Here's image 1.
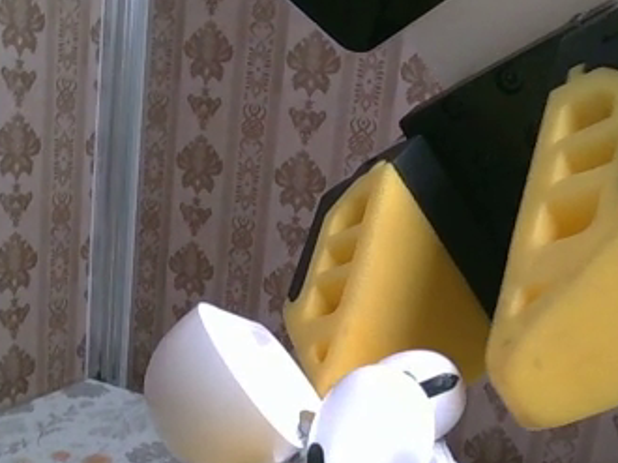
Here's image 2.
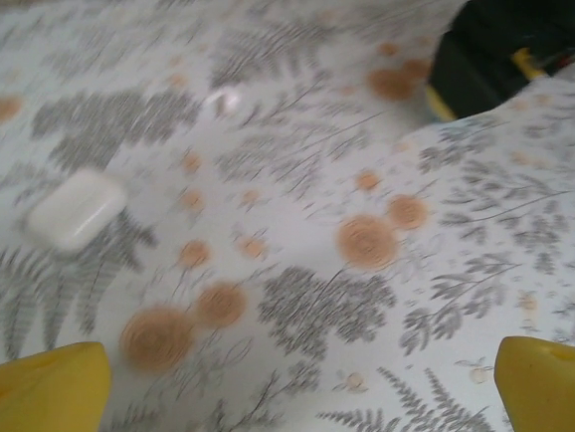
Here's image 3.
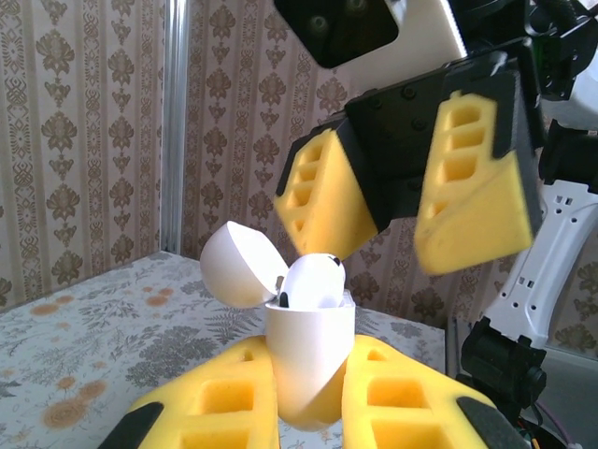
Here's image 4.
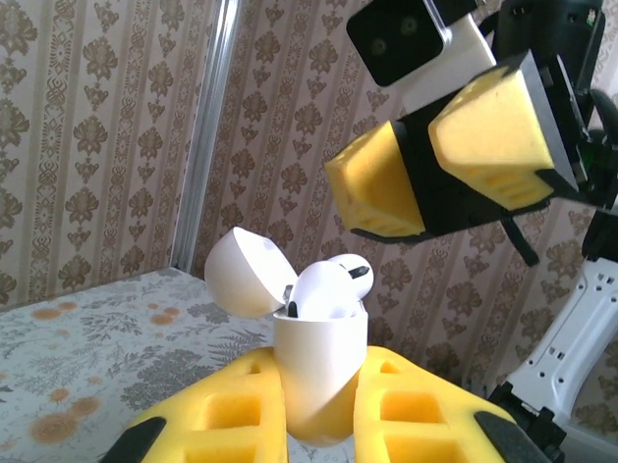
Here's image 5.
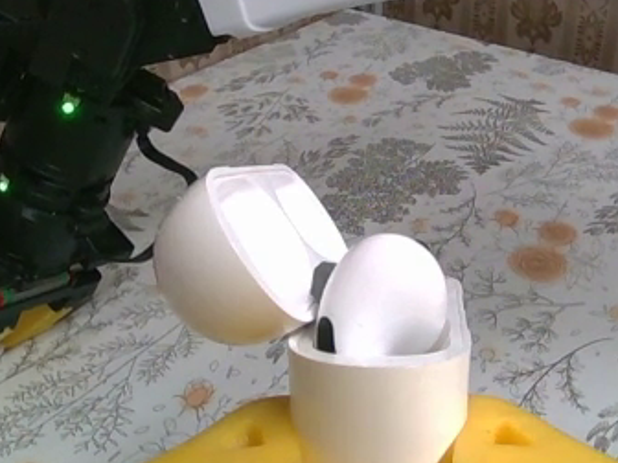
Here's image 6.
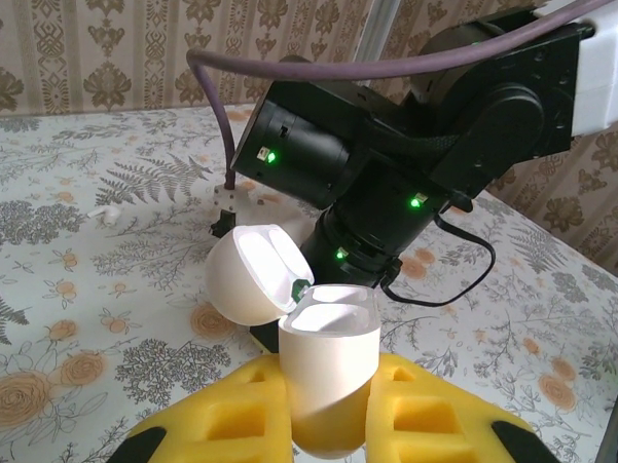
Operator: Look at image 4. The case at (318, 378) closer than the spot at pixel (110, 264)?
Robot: Yes.
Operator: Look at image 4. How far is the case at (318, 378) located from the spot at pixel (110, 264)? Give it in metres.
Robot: It's about 0.872 m.
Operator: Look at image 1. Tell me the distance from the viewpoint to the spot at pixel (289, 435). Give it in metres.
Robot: It's roughly 0.080 m from the lens.
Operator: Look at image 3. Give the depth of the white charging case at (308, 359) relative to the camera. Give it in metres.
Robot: Roughly 0.077 m from the viewpoint.
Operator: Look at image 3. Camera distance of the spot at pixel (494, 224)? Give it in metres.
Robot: 0.107 m from the camera.
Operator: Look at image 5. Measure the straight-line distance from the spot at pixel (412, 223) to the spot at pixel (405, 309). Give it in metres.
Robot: Just about 0.454 m.
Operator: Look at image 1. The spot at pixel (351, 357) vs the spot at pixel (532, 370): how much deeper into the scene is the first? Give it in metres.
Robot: My estimate is 0.036 m.
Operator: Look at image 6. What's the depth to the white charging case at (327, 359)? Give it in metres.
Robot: Looks like 0.074 m.
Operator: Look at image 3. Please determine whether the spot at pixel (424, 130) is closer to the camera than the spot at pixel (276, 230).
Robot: Yes.
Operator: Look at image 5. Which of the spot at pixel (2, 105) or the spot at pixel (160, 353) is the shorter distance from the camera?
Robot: The spot at pixel (2, 105) is nearer the lens.
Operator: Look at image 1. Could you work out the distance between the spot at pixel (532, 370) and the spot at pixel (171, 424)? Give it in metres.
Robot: approx 0.053 m
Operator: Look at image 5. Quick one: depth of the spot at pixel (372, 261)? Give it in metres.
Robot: The camera is 0.083 m from the spot at pixel (372, 261).
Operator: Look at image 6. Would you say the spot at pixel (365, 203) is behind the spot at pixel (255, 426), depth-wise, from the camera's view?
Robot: Yes.
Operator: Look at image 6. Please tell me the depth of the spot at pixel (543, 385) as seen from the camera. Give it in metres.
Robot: Close to 0.412 m.
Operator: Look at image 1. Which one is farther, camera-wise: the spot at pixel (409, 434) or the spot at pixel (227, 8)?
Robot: My answer is the spot at pixel (227, 8).
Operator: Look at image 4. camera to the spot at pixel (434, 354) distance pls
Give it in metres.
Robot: It's 0.792 m away.
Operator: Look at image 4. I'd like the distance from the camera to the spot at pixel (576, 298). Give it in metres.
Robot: It's about 0.447 m away.
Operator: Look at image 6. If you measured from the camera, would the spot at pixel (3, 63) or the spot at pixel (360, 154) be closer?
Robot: Should be the spot at pixel (360, 154).
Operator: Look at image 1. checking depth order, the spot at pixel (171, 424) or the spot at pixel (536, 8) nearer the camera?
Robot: It's the spot at pixel (171, 424).
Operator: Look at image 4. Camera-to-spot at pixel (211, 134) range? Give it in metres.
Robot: It's about 0.941 m away.
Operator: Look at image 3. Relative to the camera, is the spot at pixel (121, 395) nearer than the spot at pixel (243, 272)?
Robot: No.
